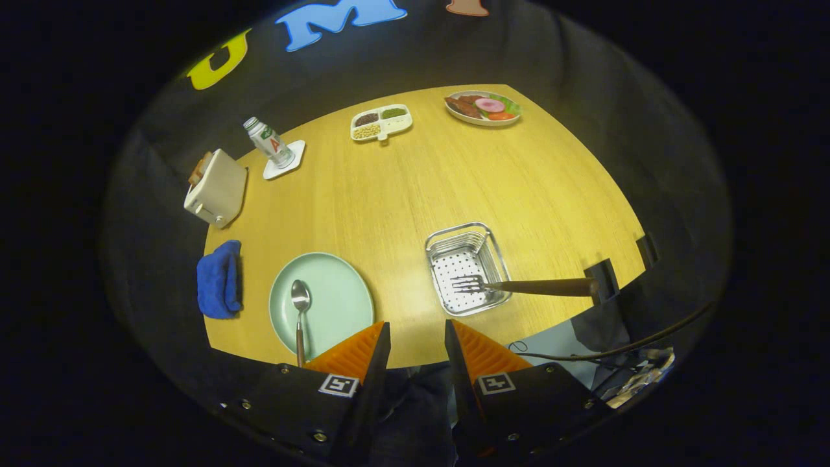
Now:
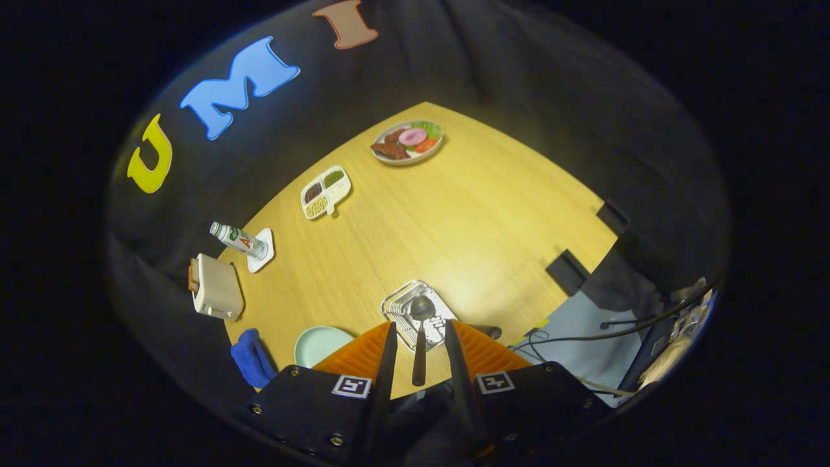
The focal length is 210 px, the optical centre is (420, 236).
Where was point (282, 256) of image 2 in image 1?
[307, 169]
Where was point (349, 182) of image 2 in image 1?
[411, 121]
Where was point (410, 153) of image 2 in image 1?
[483, 117]
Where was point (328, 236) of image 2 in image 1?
[369, 161]
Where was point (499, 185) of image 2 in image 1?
[561, 175]
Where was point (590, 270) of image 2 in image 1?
[619, 287]
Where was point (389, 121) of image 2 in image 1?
[466, 87]
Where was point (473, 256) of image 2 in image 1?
[521, 228]
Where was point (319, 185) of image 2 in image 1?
[376, 115]
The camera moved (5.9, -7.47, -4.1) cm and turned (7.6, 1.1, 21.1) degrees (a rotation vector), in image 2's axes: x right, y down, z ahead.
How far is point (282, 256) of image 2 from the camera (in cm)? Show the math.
Same point in image 1: (307, 169)
Lens distortion: too large to triangulate
Estimated depth: about 48.3 cm
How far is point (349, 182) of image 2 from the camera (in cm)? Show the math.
Same point in image 1: (411, 121)
Lens distortion: too large to triangulate
Estimated depth: about 54.0 cm
